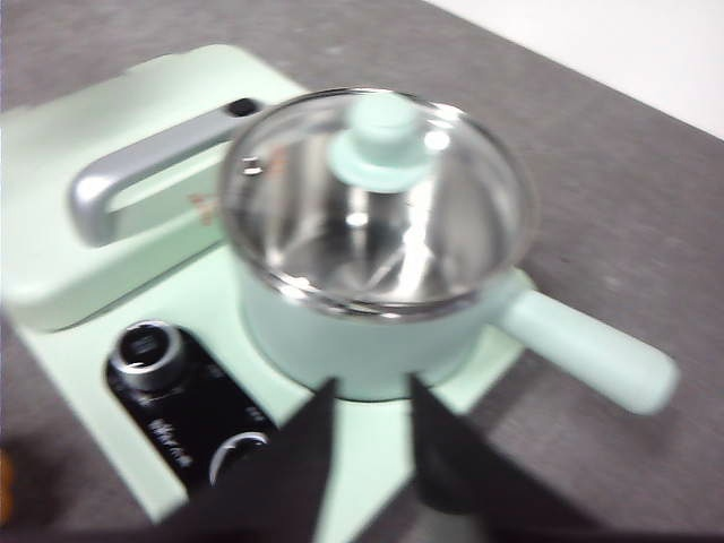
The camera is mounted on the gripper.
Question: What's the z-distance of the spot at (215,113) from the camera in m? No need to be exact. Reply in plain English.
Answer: Close to 0.31 m.

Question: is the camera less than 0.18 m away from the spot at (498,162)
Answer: No

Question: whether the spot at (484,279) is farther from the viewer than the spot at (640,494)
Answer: No

